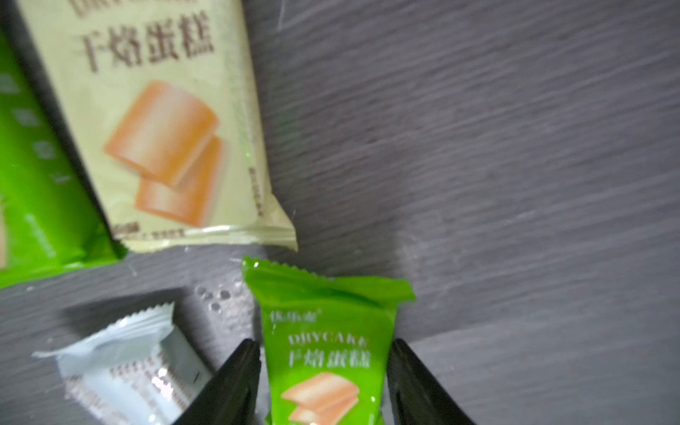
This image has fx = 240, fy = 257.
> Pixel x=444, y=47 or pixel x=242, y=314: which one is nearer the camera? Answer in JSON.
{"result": "pixel x=444, y=47"}
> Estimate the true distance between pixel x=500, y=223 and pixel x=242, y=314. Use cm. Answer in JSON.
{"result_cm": 10.1}
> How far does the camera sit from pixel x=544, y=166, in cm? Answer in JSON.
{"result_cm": 7.4}
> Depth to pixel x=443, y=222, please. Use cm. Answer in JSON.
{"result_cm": 8.1}
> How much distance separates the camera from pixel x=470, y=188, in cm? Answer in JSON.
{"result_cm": 7.7}
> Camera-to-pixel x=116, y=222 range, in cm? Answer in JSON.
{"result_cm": 6.7}
